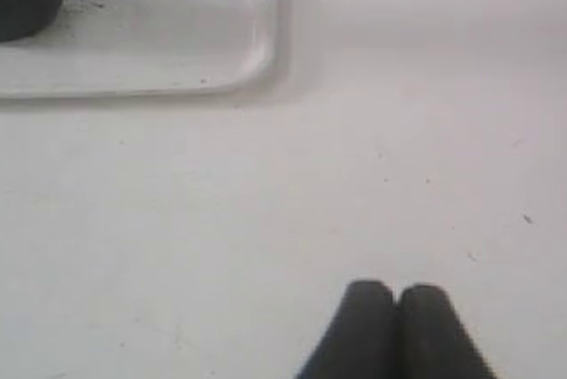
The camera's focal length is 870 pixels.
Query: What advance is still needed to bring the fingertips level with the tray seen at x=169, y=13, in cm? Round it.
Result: 39 cm.
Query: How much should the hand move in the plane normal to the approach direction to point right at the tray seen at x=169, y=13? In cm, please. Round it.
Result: Left 12 cm, down 5 cm.
